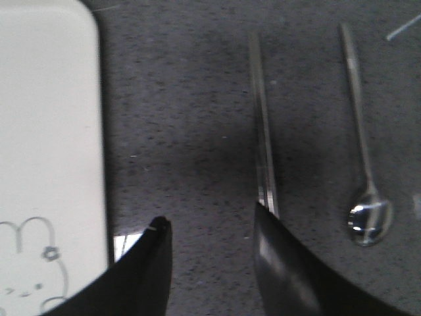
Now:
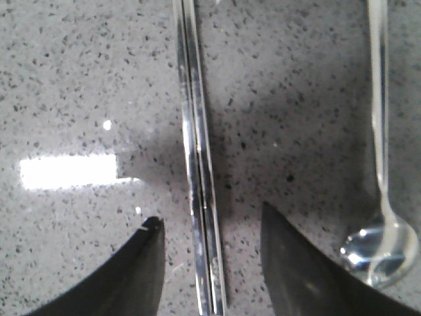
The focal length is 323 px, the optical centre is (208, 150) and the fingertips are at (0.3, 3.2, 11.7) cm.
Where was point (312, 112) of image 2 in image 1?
[325, 139]
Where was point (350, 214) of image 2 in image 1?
[352, 197]
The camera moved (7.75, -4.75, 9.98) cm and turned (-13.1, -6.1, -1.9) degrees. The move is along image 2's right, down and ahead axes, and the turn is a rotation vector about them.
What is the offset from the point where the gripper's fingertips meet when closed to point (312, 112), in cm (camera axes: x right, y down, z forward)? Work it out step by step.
In image 1: (325, 139)
Lens distortion: small
With the camera's turn undone = (325, 139) rotated by (13.1, 6.1, 1.9) degrees = (372, 66)
Disparity in x = 372 - 312 = 60 px
Pixels from centre = 372 - 208 = 164 px
Depth = (focal length * move right - pixels from centre * move ahead) / disparity = (323 * 7.75 - 164 * 9.98) / 60 = (2503.25 - 1636.72) / 60 = 866.53 / 60 = 14.4 cm
Right of the camera = (x - centre x) * depth / focal length = (312 - 208) * 14.4 / 323 = 4.6 cm
Down from the camera = (y - centre y) * depth / focal length = (112 - 150) * 14.4 / 323 = -1.7 cm
Offset = (right, down, depth) - fingertips = (4.6, -1.7, 14.4) - (0.3, 3.2, 11.7) = (4.3, -4.9, 2.7) cm
Would closing now pinch that exact spot? no
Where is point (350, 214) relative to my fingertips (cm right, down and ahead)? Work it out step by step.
In image 1: (352, 197)
Lens distortion: small
With the camera's turn undone = (352, 197) rotated by (13.1, 6.1, 1.9) degrees = (393, 129)
Disparity in y = 129 - 214 = -85 px
Pixels from centre = 129 - 150 = -21 px
Depth = (focal length * move down - pixels from centre * move ahead) / disparity = (323 * (-4.75) - (-21) * 9.98) / (-85) = (-1534.25 - (-209.58)) / (-85) = -1324.67 / (-85) = 15.6 cm
Right of the camera = (x - centre x) * depth / focal length = (350 - 208) * 15.6 / 323 = 6.9 cm
Down from the camera = (y - centre y) * depth / focal length = (214 - 150) * 15.6 / 323 = 3.1 cm
Offset = (right, down, depth) - fingertips = (6.9, 3.1, 15.6) - (0.3, 3.2, 11.7) = (6.6, -0.1, 3.9) cm
Would closing now pinch that exact spot? no
